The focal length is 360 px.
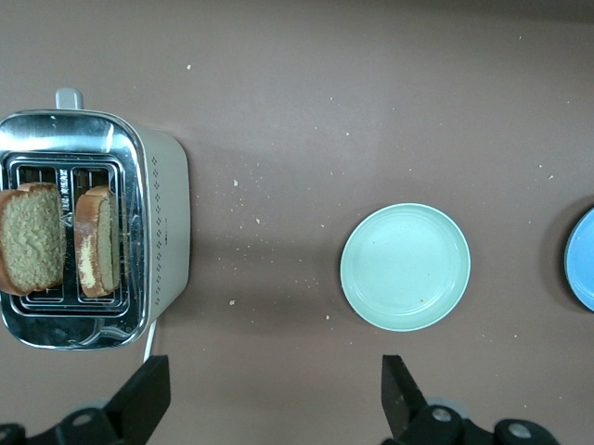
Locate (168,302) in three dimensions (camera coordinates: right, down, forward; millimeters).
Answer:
(-168, 97, 457)

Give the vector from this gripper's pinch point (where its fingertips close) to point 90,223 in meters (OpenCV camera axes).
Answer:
(-0.175, -0.064, 0.152)

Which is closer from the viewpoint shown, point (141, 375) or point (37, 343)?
point (141, 375)

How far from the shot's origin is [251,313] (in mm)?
563

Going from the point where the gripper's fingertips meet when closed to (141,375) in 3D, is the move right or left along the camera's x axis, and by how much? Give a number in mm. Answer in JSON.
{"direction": "left", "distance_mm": 47}

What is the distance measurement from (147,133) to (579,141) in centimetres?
61.0

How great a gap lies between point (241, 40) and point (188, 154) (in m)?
0.179

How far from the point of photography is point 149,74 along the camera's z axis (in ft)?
1.674

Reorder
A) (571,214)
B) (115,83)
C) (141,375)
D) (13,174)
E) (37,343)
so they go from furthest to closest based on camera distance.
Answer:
(571,214) → (115,83) → (37,343) → (13,174) → (141,375)

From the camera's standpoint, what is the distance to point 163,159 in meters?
0.416

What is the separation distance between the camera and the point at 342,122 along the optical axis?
52.8 centimetres

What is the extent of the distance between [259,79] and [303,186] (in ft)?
0.549

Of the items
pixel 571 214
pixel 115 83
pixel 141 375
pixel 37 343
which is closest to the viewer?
pixel 141 375

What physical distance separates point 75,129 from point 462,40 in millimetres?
515

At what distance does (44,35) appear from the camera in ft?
1.636

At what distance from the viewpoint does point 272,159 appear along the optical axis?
1.747ft

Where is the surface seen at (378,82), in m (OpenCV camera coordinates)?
(0.114, -0.209, 0.522)

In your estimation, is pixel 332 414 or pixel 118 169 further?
pixel 332 414

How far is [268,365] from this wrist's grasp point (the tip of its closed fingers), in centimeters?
44.4

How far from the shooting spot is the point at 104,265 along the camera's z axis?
336mm

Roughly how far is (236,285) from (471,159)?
40.5cm

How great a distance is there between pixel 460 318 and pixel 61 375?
0.643 metres

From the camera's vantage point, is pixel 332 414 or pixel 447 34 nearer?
pixel 447 34

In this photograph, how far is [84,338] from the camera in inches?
14.64

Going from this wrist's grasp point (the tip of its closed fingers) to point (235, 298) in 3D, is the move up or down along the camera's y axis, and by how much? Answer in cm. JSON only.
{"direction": "down", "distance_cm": 5.1}

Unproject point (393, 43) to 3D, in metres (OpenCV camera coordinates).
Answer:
(0.134, -0.264, 0.514)

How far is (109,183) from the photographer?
35.5 cm
